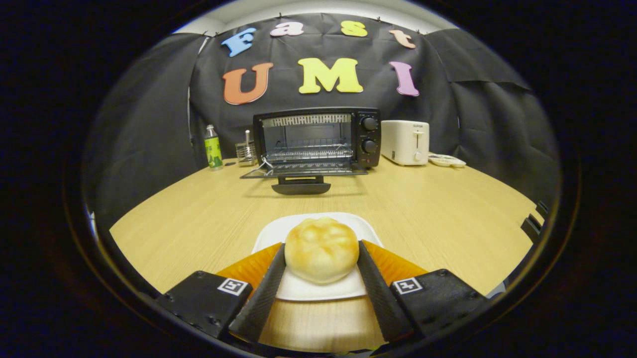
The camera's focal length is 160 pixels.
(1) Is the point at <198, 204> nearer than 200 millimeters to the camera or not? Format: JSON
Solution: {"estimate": false}
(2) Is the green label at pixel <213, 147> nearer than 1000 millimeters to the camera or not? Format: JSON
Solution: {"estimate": true}
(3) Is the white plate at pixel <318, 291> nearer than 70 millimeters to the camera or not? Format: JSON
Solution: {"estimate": false}
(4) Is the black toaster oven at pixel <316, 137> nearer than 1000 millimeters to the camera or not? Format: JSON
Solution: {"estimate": true}
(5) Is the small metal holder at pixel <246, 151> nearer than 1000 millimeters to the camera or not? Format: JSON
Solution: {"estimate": true}
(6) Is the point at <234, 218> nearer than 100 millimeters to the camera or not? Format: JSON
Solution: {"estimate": false}
